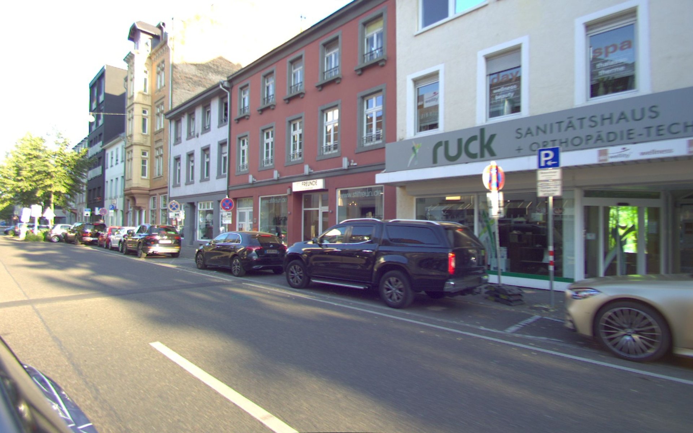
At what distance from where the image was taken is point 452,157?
374 inches

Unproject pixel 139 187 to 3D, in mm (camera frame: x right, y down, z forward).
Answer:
(-16896, -2269, 30095)

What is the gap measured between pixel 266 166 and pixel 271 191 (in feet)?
5.21

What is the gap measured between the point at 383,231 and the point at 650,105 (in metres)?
5.51

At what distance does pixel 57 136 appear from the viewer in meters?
34.8

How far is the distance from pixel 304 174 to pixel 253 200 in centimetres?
458

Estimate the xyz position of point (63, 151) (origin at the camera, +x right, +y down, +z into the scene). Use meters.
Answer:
(-26.03, -5.87, 33.75)

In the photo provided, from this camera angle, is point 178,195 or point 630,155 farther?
point 178,195

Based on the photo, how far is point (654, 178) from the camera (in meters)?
7.31

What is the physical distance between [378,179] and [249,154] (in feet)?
33.8

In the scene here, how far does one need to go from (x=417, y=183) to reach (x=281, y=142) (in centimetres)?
843

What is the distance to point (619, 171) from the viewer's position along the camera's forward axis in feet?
25.1

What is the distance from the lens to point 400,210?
39.9 ft

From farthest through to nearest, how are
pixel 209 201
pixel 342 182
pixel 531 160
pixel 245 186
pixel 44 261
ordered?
pixel 209 201 > pixel 245 186 > pixel 44 261 > pixel 342 182 > pixel 531 160

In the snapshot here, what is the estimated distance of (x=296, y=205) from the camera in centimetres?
1657

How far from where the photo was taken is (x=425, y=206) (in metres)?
12.1

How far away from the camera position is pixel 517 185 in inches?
359

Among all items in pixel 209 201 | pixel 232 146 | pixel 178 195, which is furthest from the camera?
pixel 178 195

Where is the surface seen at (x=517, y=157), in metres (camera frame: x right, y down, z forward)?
(4.08, -1.31, 8.33)

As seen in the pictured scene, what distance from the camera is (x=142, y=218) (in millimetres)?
30666

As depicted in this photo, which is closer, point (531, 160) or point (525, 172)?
point (531, 160)

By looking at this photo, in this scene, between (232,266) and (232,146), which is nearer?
(232,266)

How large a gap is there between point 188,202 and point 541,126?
73.7 ft
